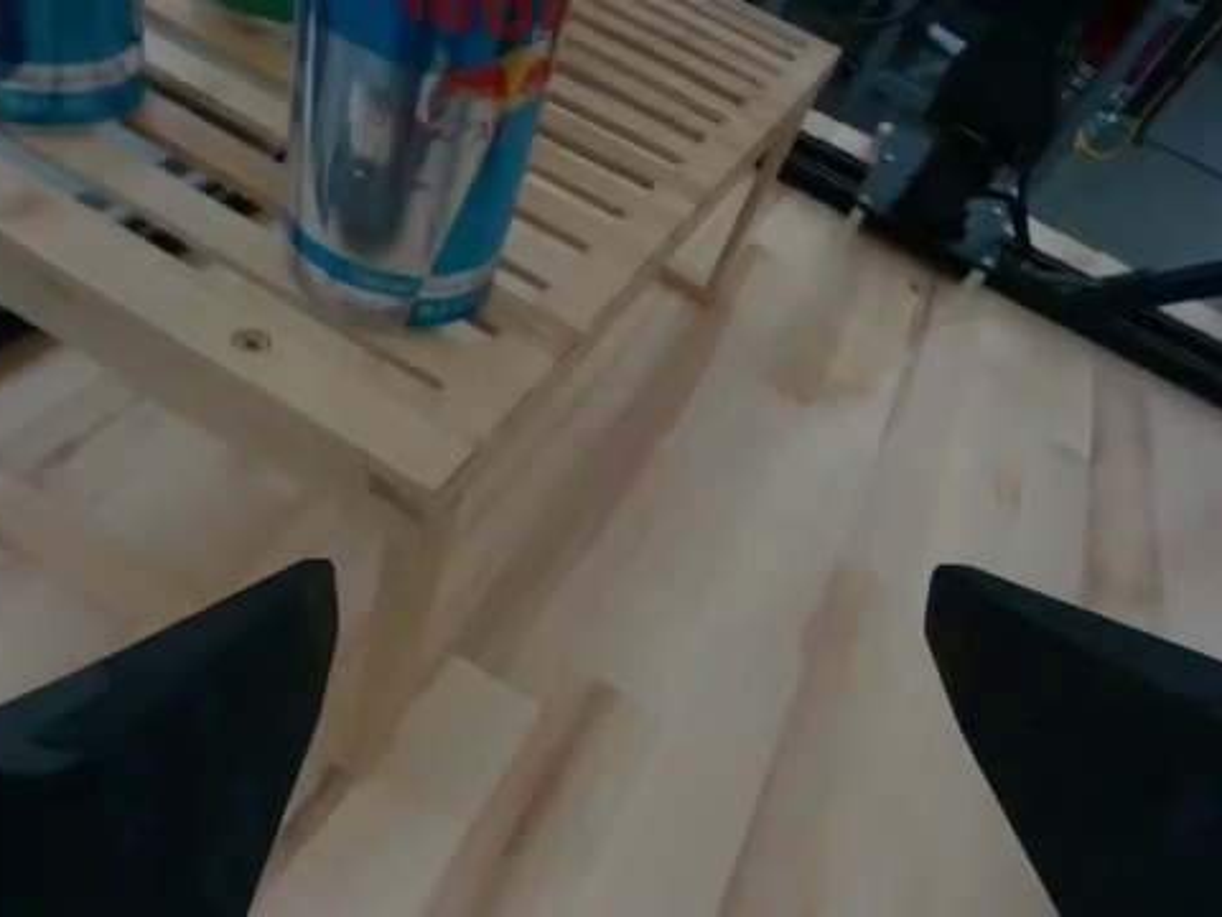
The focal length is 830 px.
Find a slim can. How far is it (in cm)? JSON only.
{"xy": [423, 72], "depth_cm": 15.3}
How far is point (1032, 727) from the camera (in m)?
0.088
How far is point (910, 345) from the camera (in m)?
0.589
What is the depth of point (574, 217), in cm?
25.6
